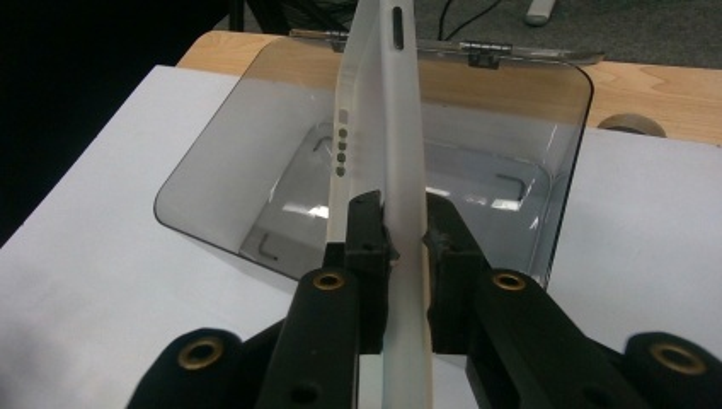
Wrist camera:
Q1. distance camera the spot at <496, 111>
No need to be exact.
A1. 13 inches

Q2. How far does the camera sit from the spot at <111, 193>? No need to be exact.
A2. 16 inches

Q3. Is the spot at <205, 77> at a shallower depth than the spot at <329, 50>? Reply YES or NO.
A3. NO

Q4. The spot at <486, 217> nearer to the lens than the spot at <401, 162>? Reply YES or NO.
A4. NO

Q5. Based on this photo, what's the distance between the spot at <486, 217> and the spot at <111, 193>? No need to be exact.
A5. 15 inches

